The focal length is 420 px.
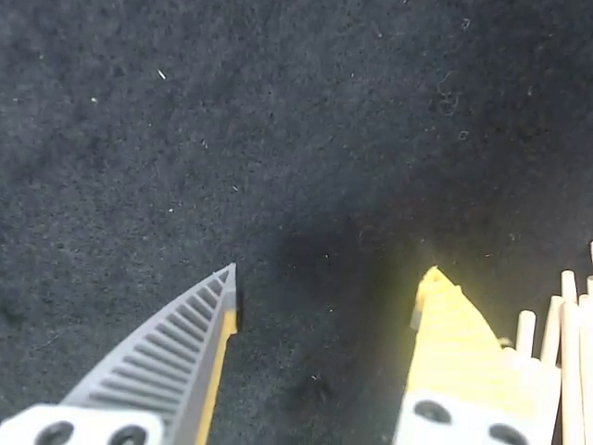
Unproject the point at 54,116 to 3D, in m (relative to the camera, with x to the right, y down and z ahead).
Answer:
(-0.075, -0.033, 0.138)

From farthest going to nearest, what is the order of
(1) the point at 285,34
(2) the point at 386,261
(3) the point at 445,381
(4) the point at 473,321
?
1. (2) the point at 386,261
2. (1) the point at 285,34
3. (4) the point at 473,321
4. (3) the point at 445,381

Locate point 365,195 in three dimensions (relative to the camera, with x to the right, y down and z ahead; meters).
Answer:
(0.029, -0.008, 0.151)

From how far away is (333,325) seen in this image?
16.9 cm

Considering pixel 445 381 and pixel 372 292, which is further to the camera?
pixel 372 292

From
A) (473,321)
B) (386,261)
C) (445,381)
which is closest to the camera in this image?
(445,381)

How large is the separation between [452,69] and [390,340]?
10.5cm

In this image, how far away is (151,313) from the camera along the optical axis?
0.164 metres

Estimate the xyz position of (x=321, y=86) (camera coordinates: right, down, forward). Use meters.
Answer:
(0.012, -0.042, 0.137)

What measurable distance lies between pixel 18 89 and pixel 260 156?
80 millimetres

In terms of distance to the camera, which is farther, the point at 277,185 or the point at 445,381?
the point at 277,185

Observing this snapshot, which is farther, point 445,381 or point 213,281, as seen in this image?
point 213,281

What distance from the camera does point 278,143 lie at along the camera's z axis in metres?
0.143

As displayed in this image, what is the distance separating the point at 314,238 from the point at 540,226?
8.4cm

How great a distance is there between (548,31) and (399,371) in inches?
5.35

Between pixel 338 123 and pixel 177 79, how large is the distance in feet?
0.178

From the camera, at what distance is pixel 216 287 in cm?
11.9

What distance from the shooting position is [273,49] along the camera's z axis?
0.133 meters

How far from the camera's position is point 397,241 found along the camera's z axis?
15.8 centimetres

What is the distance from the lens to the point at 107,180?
146mm

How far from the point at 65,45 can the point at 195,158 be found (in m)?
0.051

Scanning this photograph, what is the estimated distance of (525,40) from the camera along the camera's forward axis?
0.441 feet

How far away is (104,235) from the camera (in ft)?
0.501
